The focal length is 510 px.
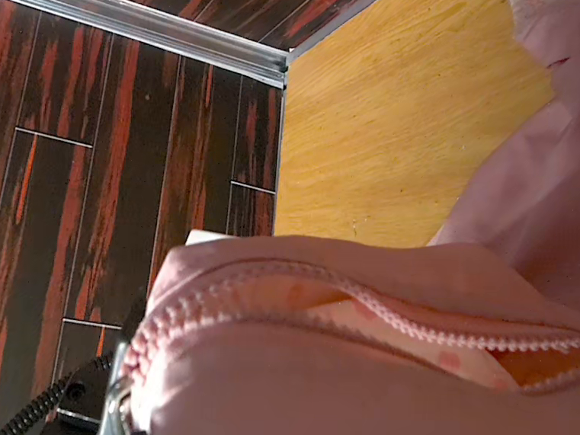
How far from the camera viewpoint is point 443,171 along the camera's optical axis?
1.705ft

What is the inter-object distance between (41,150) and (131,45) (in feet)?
0.697

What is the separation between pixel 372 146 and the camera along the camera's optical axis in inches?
23.83

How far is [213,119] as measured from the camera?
805 millimetres

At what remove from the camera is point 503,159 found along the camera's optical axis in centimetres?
42.0

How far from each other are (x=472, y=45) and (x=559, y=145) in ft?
0.567

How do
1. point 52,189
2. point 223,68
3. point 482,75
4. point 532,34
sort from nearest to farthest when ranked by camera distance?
1. point 532,34
2. point 482,75
3. point 52,189
4. point 223,68

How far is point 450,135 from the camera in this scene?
519 millimetres

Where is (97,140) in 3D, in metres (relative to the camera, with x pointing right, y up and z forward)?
(-0.279, 0.104, 0.697)

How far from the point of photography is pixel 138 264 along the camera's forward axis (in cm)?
71.3

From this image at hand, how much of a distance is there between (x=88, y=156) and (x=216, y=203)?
0.209 m

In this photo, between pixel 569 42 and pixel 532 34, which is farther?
pixel 532 34

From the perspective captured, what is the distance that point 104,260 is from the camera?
0.686m

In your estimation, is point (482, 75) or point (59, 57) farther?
point (59, 57)

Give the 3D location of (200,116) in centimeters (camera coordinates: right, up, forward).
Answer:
(-14.4, 15.1, 79.4)

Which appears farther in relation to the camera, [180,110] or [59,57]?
[180,110]

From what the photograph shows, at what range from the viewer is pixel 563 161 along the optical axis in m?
0.364

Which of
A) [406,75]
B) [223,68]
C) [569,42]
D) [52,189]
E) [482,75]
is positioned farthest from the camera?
[223,68]

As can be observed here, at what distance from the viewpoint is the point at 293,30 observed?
77.8 cm

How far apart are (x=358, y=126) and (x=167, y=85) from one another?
1.016 feet

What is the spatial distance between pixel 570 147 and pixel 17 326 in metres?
0.599

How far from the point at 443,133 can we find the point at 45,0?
54.9cm

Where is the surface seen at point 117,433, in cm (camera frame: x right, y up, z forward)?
(-3.9, -4.6, 11.4)
